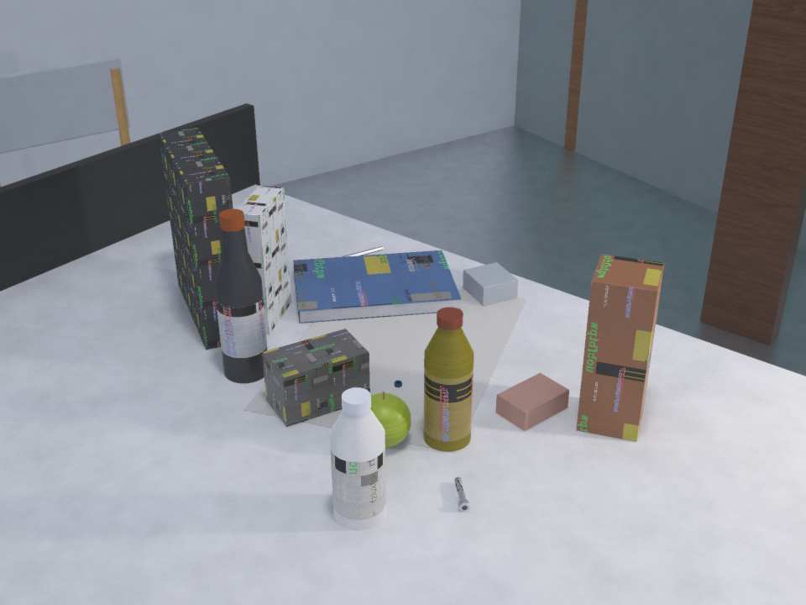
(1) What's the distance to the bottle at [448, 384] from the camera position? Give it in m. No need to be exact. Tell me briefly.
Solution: Depth: 1.1m.
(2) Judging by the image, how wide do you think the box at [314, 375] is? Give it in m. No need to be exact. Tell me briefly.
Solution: The box at [314, 375]: about 0.1m.
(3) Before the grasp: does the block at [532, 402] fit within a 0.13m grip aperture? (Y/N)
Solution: Y.
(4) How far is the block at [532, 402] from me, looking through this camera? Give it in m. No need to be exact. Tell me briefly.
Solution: I'd estimate 1.2m.
